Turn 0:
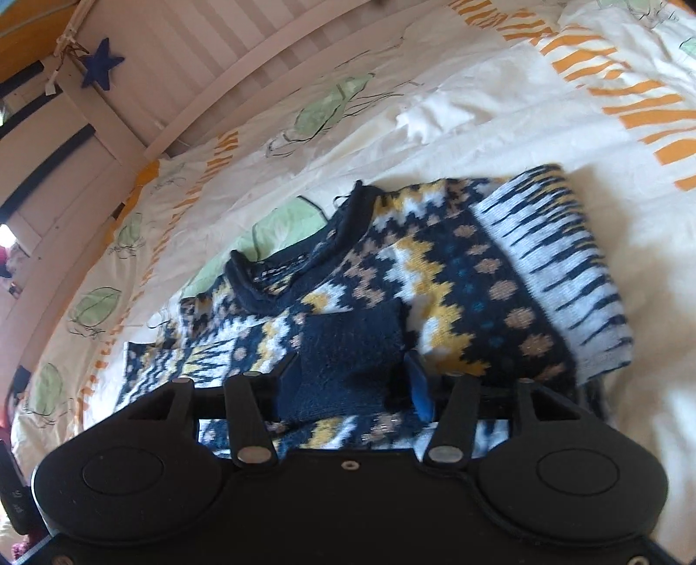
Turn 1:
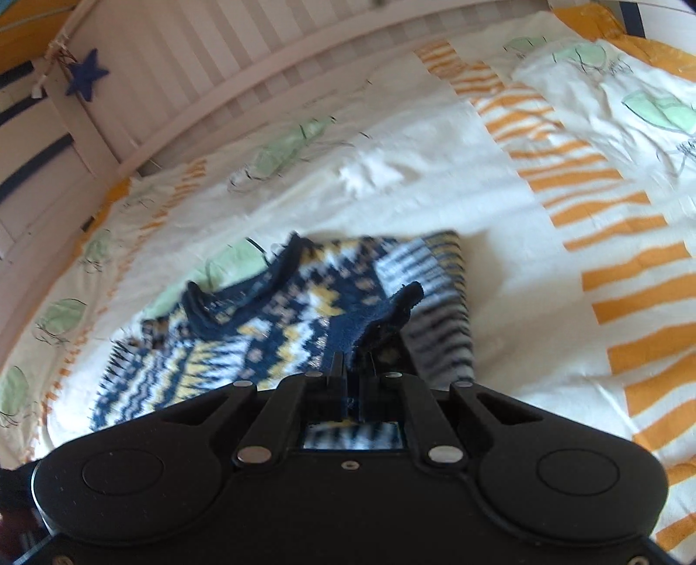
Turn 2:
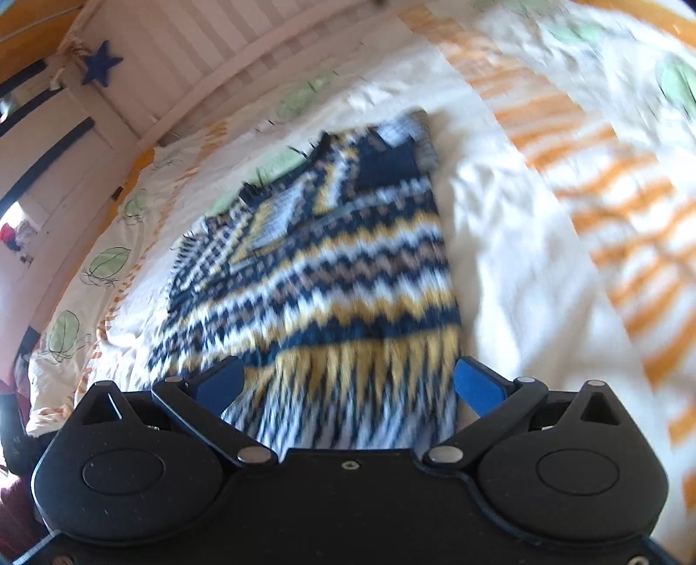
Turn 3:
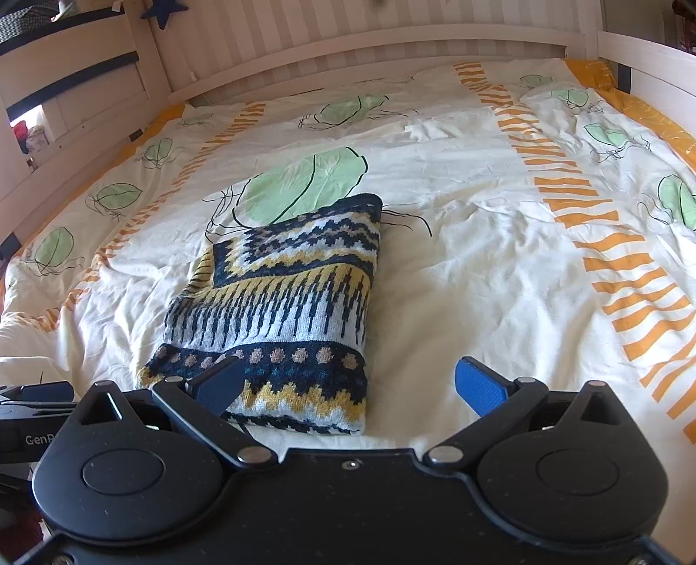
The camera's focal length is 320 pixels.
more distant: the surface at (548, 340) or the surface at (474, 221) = surface at (474, 221)
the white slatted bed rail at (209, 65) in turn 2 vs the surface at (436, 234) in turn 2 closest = surface at (436, 234) in turn 2
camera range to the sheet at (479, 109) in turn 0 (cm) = 27
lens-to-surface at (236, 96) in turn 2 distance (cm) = 111
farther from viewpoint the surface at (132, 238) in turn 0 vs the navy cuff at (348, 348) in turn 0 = surface at (132, 238) in turn 0
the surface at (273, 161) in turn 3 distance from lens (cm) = 66
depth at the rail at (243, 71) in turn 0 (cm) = 87
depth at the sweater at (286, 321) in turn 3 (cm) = 23
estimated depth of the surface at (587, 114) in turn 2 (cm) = 22
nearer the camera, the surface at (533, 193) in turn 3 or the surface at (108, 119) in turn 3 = surface at (533, 193) in turn 3
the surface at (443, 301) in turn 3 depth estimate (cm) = 27
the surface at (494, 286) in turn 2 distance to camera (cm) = 18
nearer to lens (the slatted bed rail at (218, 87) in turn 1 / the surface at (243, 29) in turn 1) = surface at (243, 29) in turn 1
